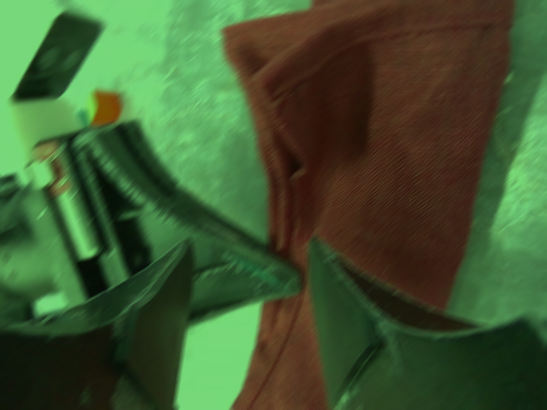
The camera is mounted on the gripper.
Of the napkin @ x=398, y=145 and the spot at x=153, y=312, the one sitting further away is the napkin @ x=398, y=145.
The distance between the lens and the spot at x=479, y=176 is 136 millimetres.
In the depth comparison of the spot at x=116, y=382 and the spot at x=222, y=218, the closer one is the spot at x=116, y=382.
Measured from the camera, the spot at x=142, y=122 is 333 millimetres away.
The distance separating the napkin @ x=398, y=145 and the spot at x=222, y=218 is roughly 93 millimetres.
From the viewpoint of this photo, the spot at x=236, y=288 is 185 millimetres away.
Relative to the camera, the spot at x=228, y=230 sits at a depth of 184 millimetres.
